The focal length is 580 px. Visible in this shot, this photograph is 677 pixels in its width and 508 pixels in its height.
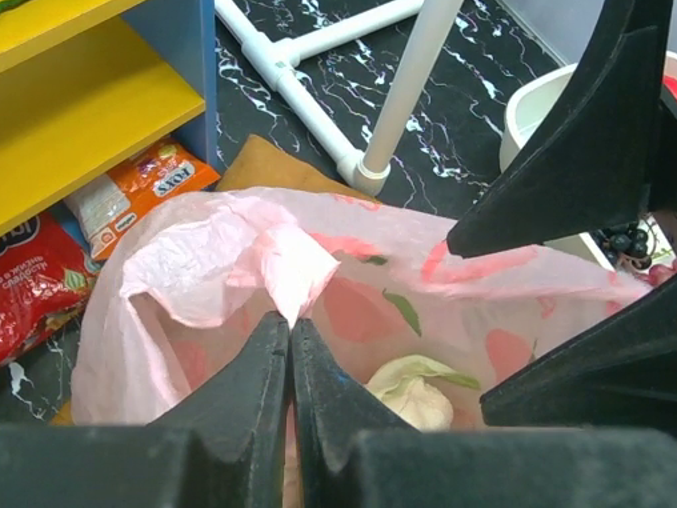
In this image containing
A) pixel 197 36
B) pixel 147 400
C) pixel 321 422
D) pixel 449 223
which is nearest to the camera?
pixel 321 422

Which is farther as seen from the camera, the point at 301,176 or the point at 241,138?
the point at 241,138

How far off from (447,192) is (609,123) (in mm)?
439

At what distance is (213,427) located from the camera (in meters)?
0.077

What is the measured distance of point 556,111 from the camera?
0.212m

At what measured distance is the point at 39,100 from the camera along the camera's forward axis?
17.13 inches

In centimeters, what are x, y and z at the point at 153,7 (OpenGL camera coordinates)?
(-14.0, 18.7, -42.8)

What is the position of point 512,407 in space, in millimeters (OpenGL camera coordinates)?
(53, -47, -180)

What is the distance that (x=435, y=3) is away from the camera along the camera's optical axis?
40.1cm

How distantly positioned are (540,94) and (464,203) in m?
0.144

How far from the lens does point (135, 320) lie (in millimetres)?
201

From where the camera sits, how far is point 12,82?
436 mm

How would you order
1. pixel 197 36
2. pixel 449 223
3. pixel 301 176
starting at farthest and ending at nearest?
pixel 301 176 → pixel 197 36 → pixel 449 223

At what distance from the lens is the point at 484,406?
187 mm

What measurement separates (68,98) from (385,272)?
297 mm

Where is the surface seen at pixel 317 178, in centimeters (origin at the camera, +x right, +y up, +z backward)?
(-2.1, 7.5, -57.5)

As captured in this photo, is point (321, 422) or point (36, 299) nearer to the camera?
point (321, 422)

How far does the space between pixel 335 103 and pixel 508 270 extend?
1.313ft

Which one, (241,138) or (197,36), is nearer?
(197,36)

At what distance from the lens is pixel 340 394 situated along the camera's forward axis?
92 millimetres

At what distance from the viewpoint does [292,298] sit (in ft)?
0.469

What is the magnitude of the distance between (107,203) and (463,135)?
40.4 centimetres

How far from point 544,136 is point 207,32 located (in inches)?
11.09
